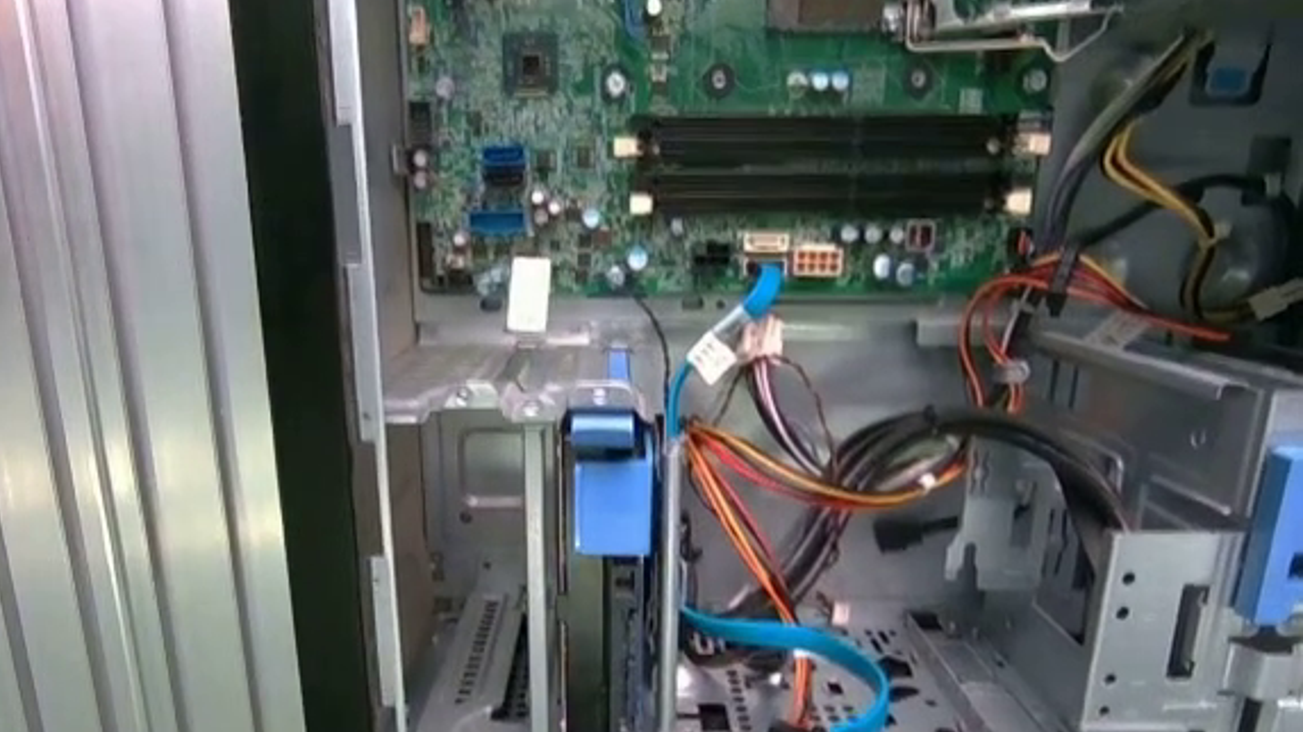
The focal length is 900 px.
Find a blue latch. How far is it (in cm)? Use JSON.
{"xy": [1270, 585], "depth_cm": 22.6}
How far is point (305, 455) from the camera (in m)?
0.225
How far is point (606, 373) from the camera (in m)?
0.266
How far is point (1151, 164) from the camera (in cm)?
34.9
